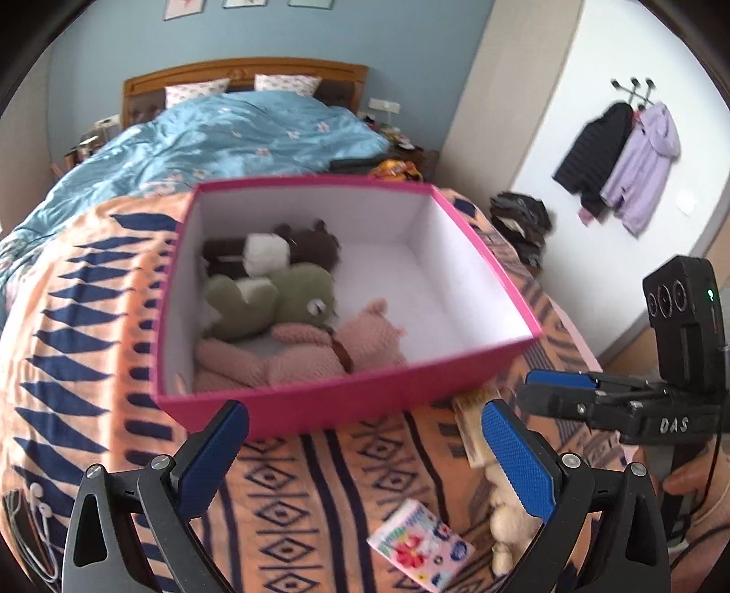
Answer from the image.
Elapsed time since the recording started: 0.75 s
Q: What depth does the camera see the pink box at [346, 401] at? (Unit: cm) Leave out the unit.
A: 17.3
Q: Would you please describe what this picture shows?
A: A gripper is positioned in front of an open pink-rimmed box holding soft knitted toys, set on a patterned orange and dark blue cloth in a bedroom.
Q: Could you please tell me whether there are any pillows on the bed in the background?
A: Yes, there are pillows on the bed.
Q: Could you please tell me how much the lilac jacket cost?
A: Sorry, I can't tell its price.
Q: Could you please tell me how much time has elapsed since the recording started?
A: The elapsed time is 0.75 s.
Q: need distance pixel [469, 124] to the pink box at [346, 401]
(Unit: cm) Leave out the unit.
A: 229.3
